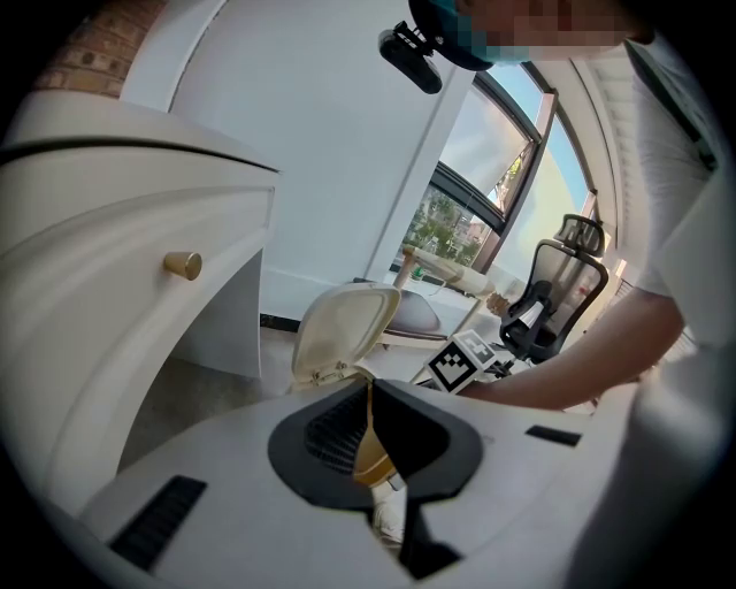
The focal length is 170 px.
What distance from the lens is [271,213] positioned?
31.1cm

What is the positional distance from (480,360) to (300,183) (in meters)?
0.752

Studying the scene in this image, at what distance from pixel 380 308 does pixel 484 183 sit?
148.7 centimetres

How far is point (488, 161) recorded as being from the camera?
97.7 cm

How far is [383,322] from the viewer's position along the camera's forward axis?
0.347 meters

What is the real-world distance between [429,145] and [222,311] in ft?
3.130

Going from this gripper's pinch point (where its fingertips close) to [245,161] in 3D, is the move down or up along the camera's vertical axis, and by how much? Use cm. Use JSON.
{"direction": "up", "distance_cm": 20.2}

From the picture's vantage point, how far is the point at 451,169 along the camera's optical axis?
2.689ft

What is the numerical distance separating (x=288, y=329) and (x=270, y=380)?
0.980 ft

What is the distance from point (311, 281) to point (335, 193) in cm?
39.5

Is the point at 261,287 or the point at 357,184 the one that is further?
the point at 261,287

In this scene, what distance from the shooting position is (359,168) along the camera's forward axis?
0.587 metres

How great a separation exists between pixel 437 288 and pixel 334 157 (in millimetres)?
1045

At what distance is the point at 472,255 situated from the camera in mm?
1316

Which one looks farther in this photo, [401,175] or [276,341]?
[276,341]

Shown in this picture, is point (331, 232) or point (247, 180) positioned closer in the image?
point (247, 180)

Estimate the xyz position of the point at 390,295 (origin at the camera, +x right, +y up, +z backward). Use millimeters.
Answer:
(41, -1, -300)

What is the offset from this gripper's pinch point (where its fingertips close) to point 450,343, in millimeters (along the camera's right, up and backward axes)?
(109, -15, -115)

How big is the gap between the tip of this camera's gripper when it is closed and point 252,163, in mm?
263

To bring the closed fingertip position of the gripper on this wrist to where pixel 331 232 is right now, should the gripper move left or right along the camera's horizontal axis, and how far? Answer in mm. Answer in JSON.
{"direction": "left", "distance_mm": 155}

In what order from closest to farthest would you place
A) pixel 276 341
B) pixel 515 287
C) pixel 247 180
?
1. pixel 247 180
2. pixel 276 341
3. pixel 515 287

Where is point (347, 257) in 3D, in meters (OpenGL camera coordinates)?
(-0.085, 0.167, -0.765)

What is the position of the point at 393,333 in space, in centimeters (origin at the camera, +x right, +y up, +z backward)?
(8.8, -12.6, -55.4)

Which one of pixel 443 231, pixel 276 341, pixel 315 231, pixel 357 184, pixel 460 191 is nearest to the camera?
pixel 357 184

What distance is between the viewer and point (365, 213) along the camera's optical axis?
683mm

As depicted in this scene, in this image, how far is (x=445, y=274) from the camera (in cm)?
39.5

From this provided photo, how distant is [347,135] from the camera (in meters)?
0.512
